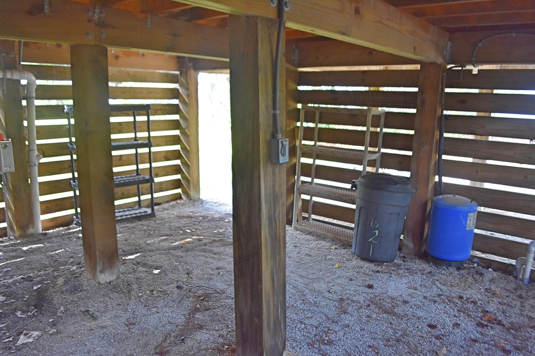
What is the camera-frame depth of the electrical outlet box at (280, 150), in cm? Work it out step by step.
Opposite edges: (279, 138), (279, 163)
True size across the view ≈ 11.7 cm
Apparent size = 163 − 138 = 25 px
Focal length ≈ 400 px
Depth = focal length × true size / apparent size = 400 × 11.7 / 25 = 187.2 cm
